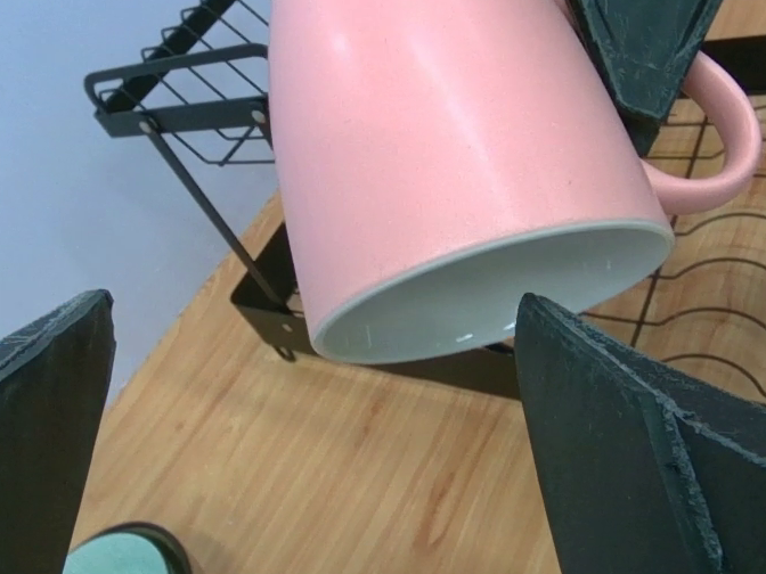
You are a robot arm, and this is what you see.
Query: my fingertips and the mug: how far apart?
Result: roughly 4 cm
